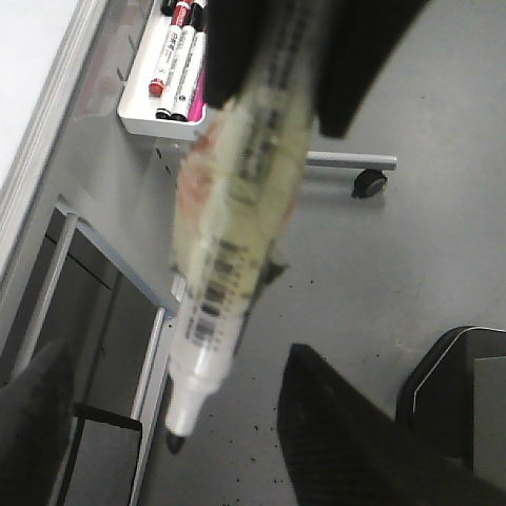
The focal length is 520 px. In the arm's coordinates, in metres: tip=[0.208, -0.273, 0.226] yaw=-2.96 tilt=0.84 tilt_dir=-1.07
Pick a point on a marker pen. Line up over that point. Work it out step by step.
Marker pen: pixel (154, 84)
Where the gripper would land: (175, 379)
Offset right in the image ≈ -0.107 m
Offset up in the image ≈ 0.315 m
Image right, in the arm's axes = (cos(yaw), sin(yaw)) = (cos(-2.96), sin(-2.96)) = (-0.984, -0.181)
Image up, in the arm's axes = (-sin(yaw), cos(yaw)) = (0.181, -0.984)
Move = offset right × image right + offset up × image up = -0.107 × (-0.984, -0.181) + 0.315 × (0.181, -0.984) = (0.162, -0.291) m
New position = tip + move = (0.208, -0.273) + (0.162, -0.291) = (0.370, -0.564) m
Distance to move = √(0.162² + (-0.291)²) = 0.333 m
Lined up before moving (within 0.02 m)? 0.333 ≥ 0.02, so no
